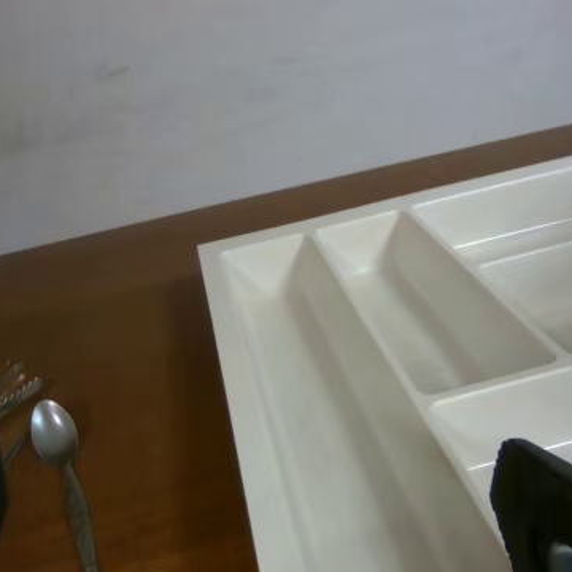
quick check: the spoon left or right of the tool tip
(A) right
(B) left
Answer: B
